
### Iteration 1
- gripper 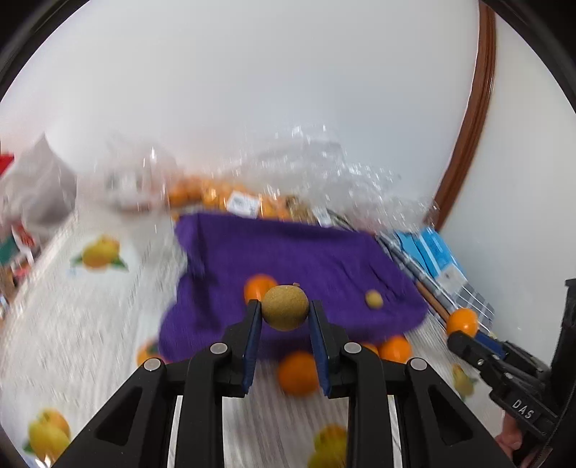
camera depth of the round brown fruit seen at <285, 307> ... 11.0 cm.
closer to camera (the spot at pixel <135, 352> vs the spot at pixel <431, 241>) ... The spot at pixel <135, 352>.

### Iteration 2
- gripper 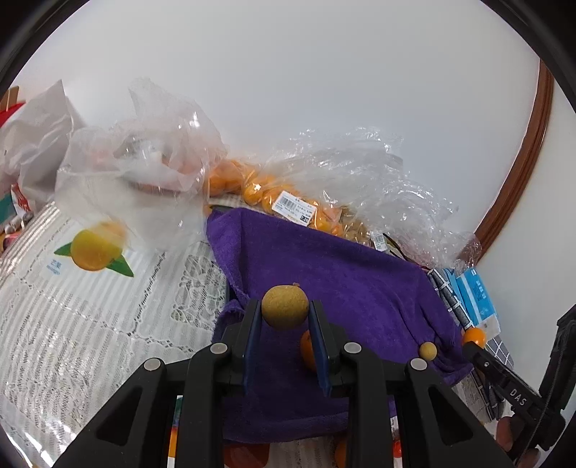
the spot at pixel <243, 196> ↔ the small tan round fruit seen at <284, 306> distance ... 24.5 cm.
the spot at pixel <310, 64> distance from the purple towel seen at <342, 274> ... 34.4 cm.
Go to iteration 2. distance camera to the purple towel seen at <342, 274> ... 28.2 cm.
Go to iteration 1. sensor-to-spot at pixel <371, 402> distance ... 4.9 cm.
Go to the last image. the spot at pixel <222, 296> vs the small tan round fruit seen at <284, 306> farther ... The spot at pixel <222, 296>.
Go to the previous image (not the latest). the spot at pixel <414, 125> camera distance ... 47.0 cm.
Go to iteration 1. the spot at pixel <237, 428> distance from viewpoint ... 13.1 cm.
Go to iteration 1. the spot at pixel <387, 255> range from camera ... 37.8 cm.
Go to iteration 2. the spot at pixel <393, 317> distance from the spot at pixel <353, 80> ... 38.8 cm.
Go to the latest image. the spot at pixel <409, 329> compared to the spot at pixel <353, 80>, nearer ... The spot at pixel <409, 329>.
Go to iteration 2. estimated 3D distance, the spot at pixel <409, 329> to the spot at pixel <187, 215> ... 31.5 cm.
